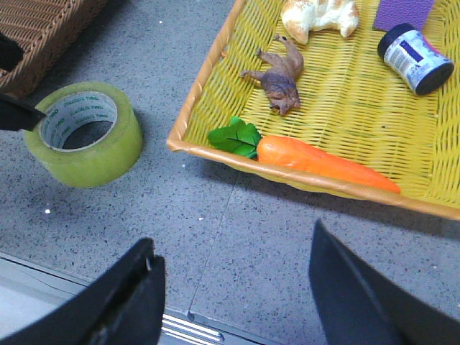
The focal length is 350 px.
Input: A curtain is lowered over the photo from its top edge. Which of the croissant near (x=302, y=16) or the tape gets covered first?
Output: the croissant
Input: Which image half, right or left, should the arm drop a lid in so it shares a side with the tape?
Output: left
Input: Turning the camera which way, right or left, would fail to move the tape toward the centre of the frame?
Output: right
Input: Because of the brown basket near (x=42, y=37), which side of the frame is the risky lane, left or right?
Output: left
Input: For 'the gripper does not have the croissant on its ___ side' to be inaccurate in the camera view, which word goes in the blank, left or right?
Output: right
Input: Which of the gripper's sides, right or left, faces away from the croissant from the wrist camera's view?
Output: left
